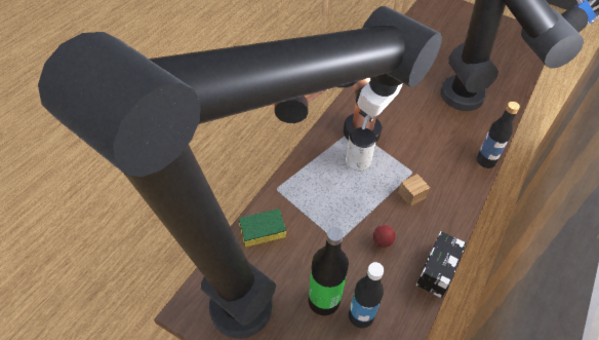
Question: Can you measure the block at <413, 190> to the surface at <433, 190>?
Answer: 10 centimetres

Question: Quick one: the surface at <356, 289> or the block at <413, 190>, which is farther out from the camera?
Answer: the block at <413, 190>

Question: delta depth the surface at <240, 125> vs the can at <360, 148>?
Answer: 100 centimetres

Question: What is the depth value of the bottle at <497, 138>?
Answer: 135 centimetres

